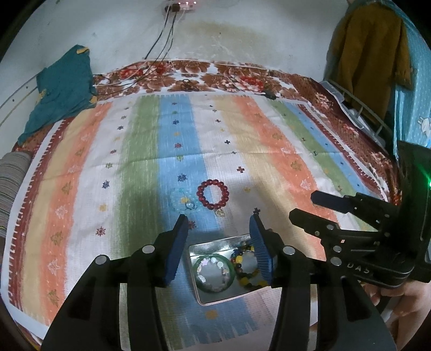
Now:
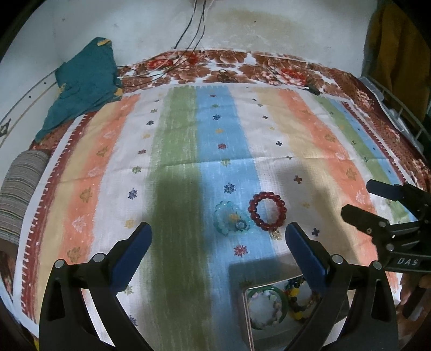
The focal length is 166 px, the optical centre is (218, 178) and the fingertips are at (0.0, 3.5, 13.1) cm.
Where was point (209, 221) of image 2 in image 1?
[165, 202]
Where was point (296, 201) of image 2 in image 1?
[238, 187]
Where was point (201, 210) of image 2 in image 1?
[159, 195]
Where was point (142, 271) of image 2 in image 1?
[113, 244]
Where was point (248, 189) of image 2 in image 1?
[197, 178]
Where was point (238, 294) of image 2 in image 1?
[187, 258]
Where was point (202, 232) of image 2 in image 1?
[159, 211]
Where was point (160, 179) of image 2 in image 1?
[127, 172]
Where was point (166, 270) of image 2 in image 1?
[130, 241]
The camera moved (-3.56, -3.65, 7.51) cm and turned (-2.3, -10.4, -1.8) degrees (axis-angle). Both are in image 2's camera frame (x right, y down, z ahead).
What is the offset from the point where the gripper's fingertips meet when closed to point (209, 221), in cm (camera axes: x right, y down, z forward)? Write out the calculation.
Match in image 1: (165, 202)
Lens distortion: small
Corrected for the turn = (165, 202) rotated by (2.3, 10.4, 1.8) degrees = (196, 193)
Shift in y = 193 − 221 = -28 px
Pixels from centre = 193 − 178 = 15 px
Depth = (focal length × move down − pixels from centre × move ahead) / shift = (166 × (-3.65) − 15 × 7.51) / (-28) = (-605.9 − 112.65) / (-28) = -718.55 / (-28) = 25.7 cm
Right of the camera = (x − centre x) × depth / focal length = (209 − 218) × 25.7 / 166 = -1.4 cm
Down from the camera = (y − centre y) × depth / focal length = (221 − 178) × 25.7 / 166 = 6.7 cm
Offset = (right, down, depth) − fingertips = (-1.4, 6.7, 25.7) − (0.0, 3.5, 13.1) = (-1.4, 3.2, 12.6) cm
Is that point where the fingertips would close? no
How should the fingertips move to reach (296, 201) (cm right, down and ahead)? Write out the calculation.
Match in image 1: (238, 187)
Lens distortion: too large to triangulate
Depth by eye ≈ 28.8 cm
Right of the camera ≈ 14.8 cm
Down from the camera ≈ 4.4 cm
Offset = (right, down, depth) − fingertips = (14.8, 4.4, 28.8) − (0.0, 3.5, 13.1) = (14.8, 0.9, 15.7) cm
Is that point where the fingertips would close? no
